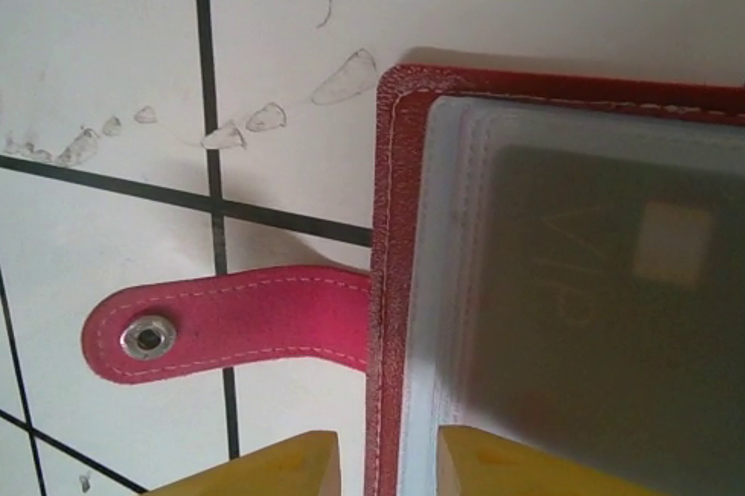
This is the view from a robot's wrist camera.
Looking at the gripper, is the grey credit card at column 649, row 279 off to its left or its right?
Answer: right
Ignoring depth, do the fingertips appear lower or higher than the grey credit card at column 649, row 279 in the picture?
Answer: lower
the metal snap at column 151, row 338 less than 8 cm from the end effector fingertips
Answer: yes
